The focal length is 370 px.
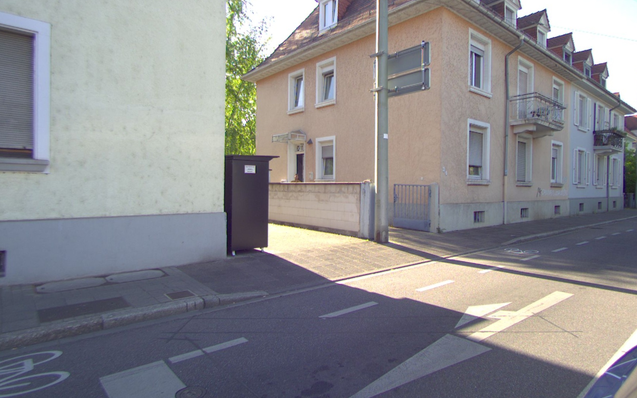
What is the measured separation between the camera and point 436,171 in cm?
1224

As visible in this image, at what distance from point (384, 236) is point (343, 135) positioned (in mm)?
6872

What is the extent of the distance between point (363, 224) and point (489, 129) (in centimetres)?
745

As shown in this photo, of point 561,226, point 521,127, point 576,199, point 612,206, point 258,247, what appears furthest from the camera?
point 612,206

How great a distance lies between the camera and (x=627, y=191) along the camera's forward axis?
28.9m

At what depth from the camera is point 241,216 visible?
750 centimetres

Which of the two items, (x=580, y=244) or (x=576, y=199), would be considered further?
(x=576, y=199)

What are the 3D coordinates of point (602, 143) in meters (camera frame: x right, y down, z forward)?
(17.70, -3.37, 23.21)

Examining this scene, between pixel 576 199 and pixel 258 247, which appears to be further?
pixel 576 199

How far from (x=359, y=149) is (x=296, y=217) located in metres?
4.20

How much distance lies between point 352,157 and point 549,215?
34.6ft

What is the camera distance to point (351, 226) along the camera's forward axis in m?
10.4

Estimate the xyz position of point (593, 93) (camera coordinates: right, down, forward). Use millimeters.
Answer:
(16768, -6176, 22595)

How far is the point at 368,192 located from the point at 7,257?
7427 mm

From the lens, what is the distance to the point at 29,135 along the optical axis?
17.7 ft

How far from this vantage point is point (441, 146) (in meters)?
12.1

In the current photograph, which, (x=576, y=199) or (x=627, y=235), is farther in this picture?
(x=576, y=199)

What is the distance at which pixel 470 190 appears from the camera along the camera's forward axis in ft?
43.8

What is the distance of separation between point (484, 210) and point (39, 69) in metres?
13.7

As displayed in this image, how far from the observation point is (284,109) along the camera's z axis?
18.8 m

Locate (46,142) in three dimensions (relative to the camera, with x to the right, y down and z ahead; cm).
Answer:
(-396, -79, 538)

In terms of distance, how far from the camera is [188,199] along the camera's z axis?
6.78m

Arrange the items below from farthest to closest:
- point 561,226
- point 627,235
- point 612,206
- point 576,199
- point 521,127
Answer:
1. point 612,206
2. point 576,199
3. point 521,127
4. point 561,226
5. point 627,235
